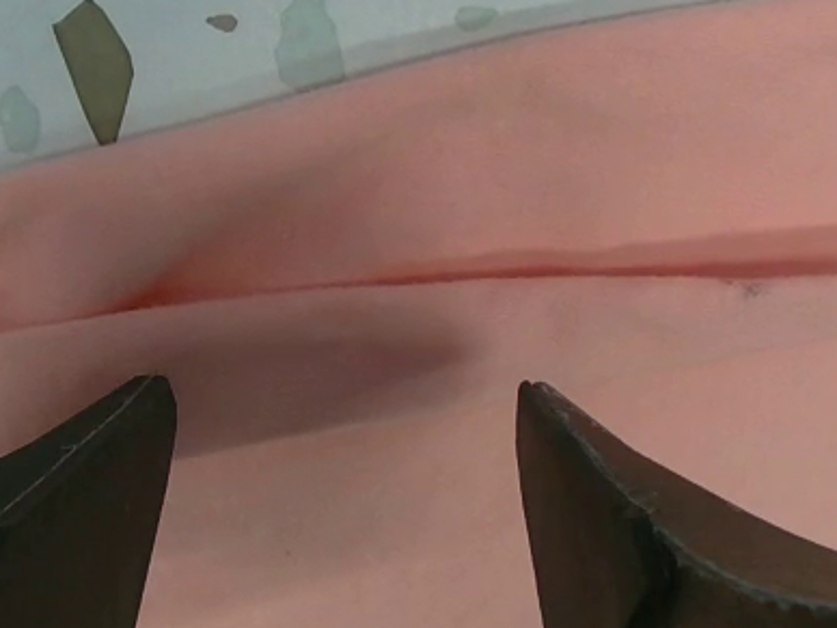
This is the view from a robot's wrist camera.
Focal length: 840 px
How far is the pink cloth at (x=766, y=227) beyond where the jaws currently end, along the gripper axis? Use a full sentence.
In the gripper's forward direction, the gap from the tips to the pink cloth at (x=766, y=227) measures 5.2 centimeters.
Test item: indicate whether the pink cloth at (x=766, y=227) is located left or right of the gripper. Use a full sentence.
To center on the pink cloth at (x=766, y=227), the arm must translate right.
